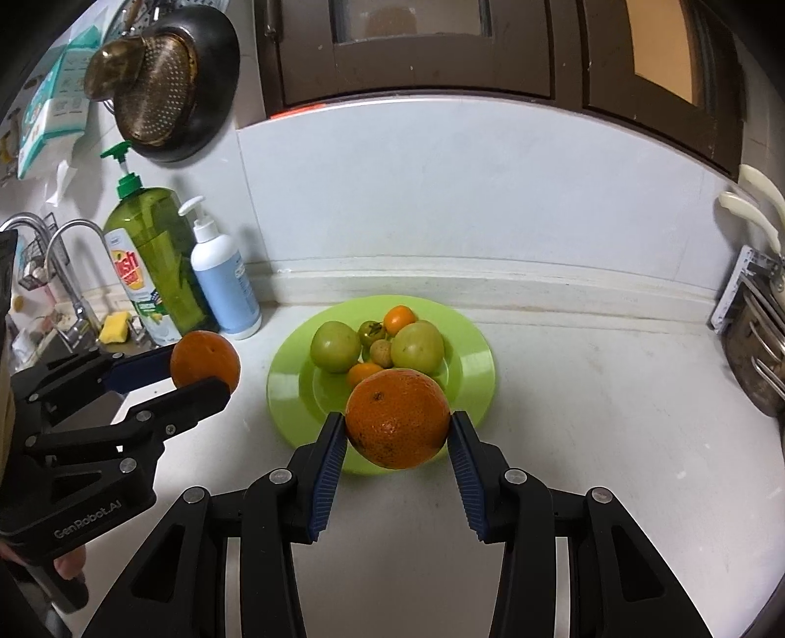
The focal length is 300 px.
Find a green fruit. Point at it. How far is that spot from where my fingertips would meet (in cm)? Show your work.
Where the fingertips would meet: at (399, 420), depth ≈ 12.9 cm
Green fruit: at (336, 346), depth ≈ 27.8 cm
Forward = object depth - fingertip depth = 27.8 - 12.9 = 14.9 cm
Right of the fingertips ≈ -5.7 cm
Down from the fingertips ≈ -2.8 cm
Total distance = √(forward² + right² + down²) = √(14.9² + (-5.7)² + (-2.8)²) = 16.2 cm
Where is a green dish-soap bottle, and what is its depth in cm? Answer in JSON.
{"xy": [151, 242], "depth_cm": 24.2}
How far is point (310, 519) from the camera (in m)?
0.067
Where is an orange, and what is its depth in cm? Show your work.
Position in the image: (396, 411)
Opposite edges: (345, 418), (449, 418)
Apparent span = 449 - 345 = 104 px
True span ≈ 3.9 cm
Distance = focal length · true span / apparent span = 300 · 3.9 / 104 = 11.2 cm
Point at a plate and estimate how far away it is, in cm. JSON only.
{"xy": [300, 393], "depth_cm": 27.7}
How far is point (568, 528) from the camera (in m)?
0.061
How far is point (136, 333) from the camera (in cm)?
34.7
